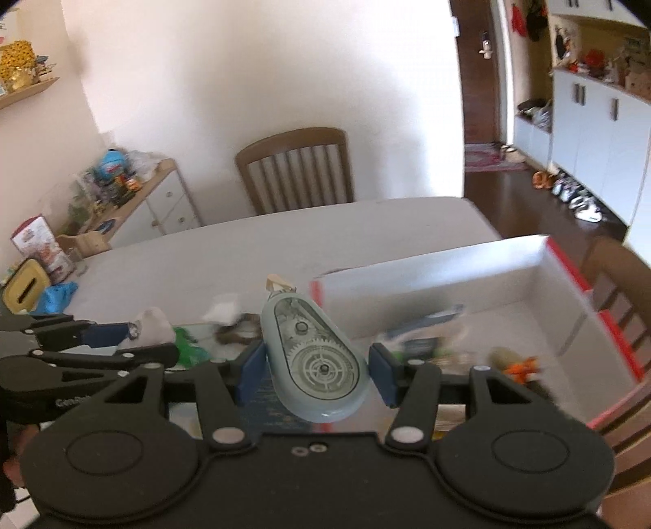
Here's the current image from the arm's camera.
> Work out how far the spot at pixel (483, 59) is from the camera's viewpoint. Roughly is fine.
193 cm
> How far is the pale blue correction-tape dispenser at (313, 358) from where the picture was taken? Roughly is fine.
13 cm
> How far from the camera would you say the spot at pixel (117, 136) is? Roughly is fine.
108 cm
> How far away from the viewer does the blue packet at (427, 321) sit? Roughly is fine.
29 cm
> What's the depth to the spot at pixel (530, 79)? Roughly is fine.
181 cm
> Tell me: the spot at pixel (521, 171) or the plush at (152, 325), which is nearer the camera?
the plush at (152, 325)
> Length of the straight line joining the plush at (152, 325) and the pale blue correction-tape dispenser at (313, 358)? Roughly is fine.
14 cm
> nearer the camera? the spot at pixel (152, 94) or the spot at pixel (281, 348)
the spot at pixel (281, 348)
